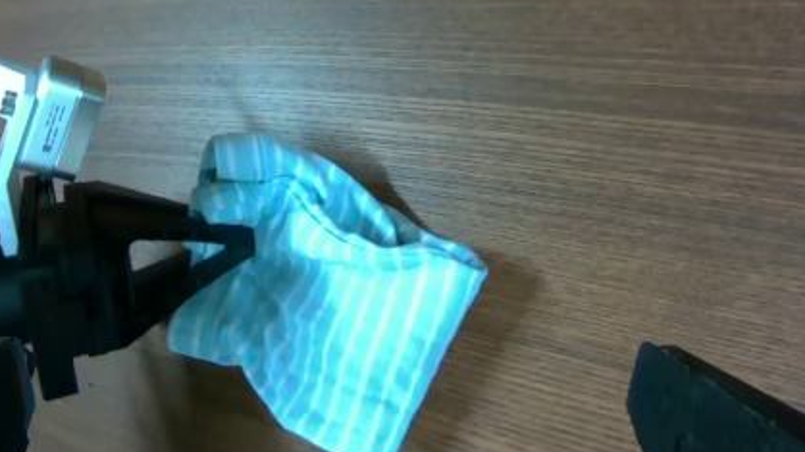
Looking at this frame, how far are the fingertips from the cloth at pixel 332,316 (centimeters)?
That's about 18 cm.
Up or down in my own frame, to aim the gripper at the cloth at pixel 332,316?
Shift down.
